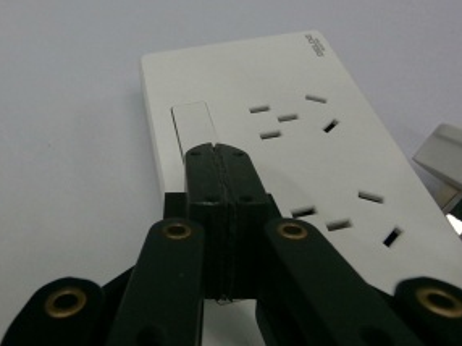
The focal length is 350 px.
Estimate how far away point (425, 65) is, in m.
0.182
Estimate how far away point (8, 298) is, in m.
0.120
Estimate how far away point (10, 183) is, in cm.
14.6
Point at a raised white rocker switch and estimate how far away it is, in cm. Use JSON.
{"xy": [193, 128], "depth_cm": 13.0}
